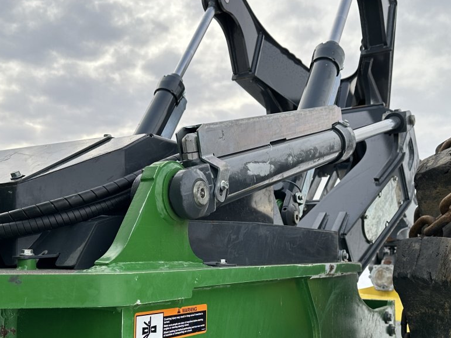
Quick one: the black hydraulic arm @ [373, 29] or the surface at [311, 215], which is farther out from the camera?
the black hydraulic arm @ [373, 29]
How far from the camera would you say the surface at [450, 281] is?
around 1.84 m
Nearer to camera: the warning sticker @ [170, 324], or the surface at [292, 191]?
the warning sticker @ [170, 324]
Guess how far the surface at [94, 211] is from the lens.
around 1.86 m
